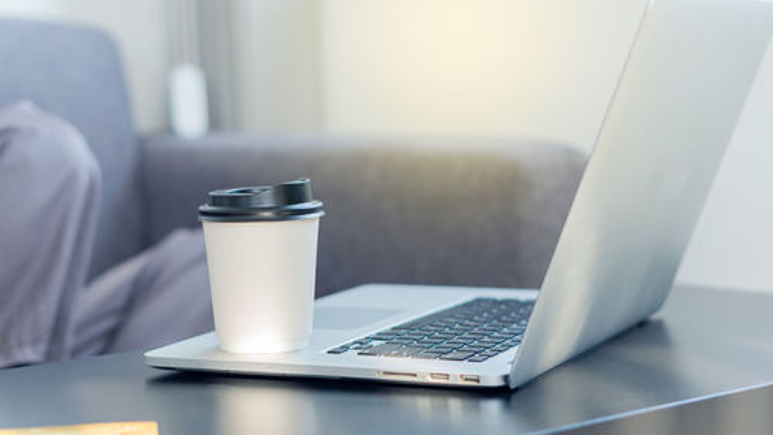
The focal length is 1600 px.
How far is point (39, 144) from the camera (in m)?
1.671
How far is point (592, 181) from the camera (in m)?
0.963
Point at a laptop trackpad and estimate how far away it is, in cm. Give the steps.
Position in the image: (348, 318)
Edges: (314, 319), (402, 310)
Size in pixels = √((402 - 314)² + (319 - 310)²) = 88 px
True size ≈ 6.6 cm
Distance = focal length · true size / size in pixels = 1600 · 6.6 / 88 = 120.0 cm
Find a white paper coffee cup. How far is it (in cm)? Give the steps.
Position in the image: (262, 265)
Edges: (262, 352), (263, 186)
Size in pixels = √((263 - 262)² + (352 - 186)²) = 166 px
True size ≈ 10.9 cm
Distance = focal length · true size / size in pixels = 1600 · 10.9 / 166 = 105.1 cm
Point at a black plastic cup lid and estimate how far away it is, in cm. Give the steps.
Position in the image: (262, 203)
Edges: (198, 208), (320, 202)
Size in pixels = √((320 - 198)² + (208 - 202)²) = 122 px
True size ≈ 8.0 cm
Distance = focal length · true size / size in pixels = 1600 · 8.0 / 122 = 104.9 cm
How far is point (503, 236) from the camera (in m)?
1.746
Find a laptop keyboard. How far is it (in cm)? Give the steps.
Position in the image: (450, 333)
Edges: (330, 353), (527, 319)
Size in pixels = √((527 - 330)² + (353 - 319)²) = 200 px
True size ≈ 14.0 cm
Distance = focal length · true size / size in pixels = 1600 · 14.0 / 200 = 112.0 cm
